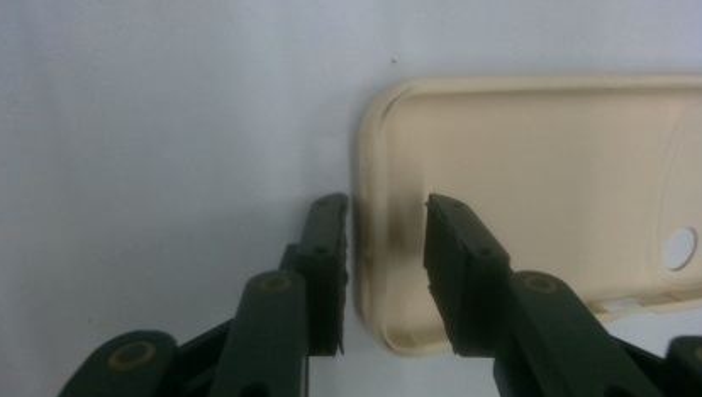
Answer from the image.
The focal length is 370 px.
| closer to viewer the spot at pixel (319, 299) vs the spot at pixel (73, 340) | the spot at pixel (319, 299) |
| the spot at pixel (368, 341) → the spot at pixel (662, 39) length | 14.0cm |
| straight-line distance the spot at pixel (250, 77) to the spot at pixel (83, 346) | 8.7cm |
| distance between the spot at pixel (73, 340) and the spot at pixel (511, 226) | 13.5cm |
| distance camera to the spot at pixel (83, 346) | 10.2cm |
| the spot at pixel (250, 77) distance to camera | 9.5cm |
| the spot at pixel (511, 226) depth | 12.4cm |
